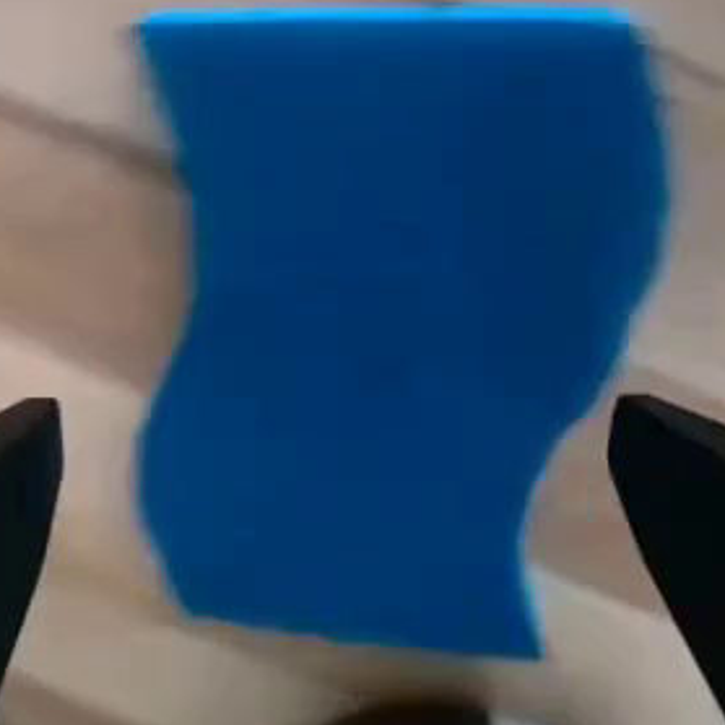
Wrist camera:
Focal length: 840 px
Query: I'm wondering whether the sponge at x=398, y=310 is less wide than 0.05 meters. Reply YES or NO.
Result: NO.
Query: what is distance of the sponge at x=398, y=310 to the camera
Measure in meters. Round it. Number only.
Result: 0.13
